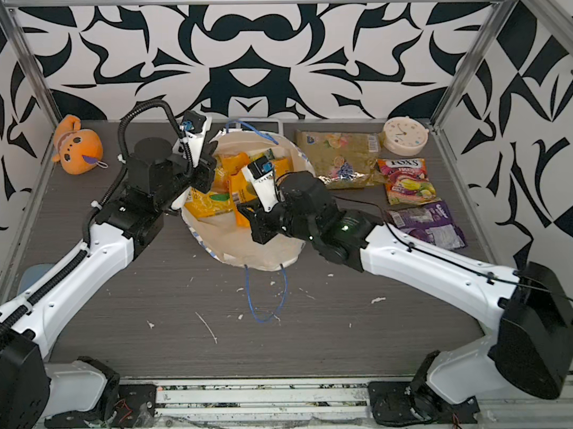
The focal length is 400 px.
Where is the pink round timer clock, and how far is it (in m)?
(404, 136), 1.168 m
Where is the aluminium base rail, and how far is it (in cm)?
(221, 419), 74.2 cm
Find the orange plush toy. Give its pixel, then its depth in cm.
(78, 148), 105.2 cm
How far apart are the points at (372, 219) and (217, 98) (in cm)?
73.0
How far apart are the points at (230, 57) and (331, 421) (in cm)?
87.7
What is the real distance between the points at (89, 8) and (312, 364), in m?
0.957
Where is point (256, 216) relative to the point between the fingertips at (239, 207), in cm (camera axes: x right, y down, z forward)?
2.8, 0.4, -11.0
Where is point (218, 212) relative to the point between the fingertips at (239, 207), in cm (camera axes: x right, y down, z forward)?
-4.7, 3.7, 20.1
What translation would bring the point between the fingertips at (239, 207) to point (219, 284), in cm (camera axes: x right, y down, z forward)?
-4.2, 18.8, 10.6
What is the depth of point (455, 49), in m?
1.088
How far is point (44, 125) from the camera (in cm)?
123.1
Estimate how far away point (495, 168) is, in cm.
100.8
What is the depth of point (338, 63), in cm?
113.9
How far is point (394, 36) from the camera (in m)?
1.064
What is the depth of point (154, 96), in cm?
121.5
